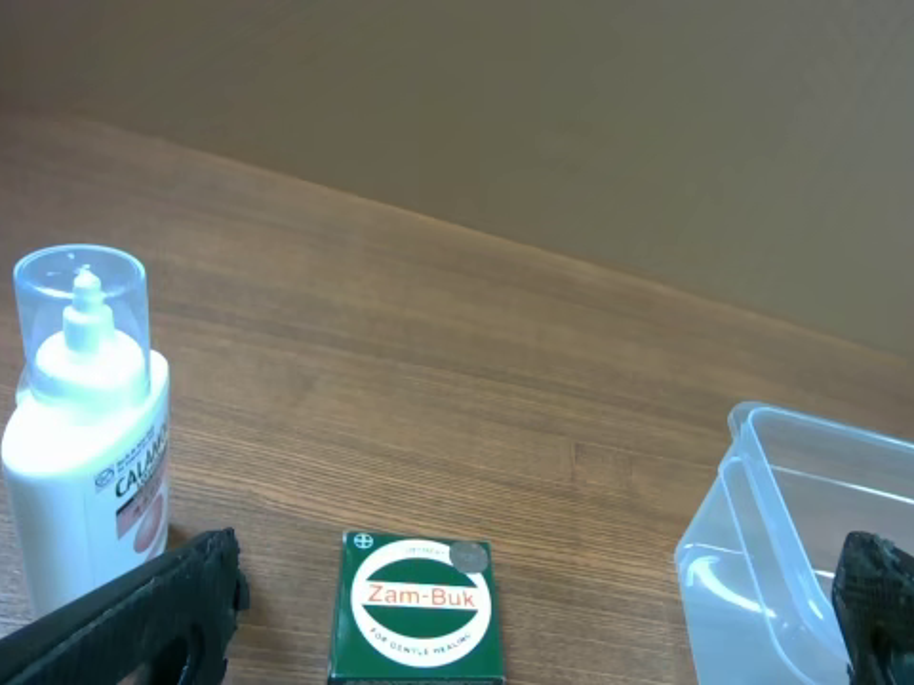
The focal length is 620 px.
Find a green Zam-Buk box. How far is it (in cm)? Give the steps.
Pixel: (416, 611)
Endpoints: (336, 608), (497, 608)
Apparent size = 497 - 336 = 161 px
True size ≈ 6.3 cm
Depth = focal length * true size / apparent size = 620 * 6.3 / 161 = 24.3 cm
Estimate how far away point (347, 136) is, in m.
0.563
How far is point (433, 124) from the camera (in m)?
0.556
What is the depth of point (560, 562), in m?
0.312
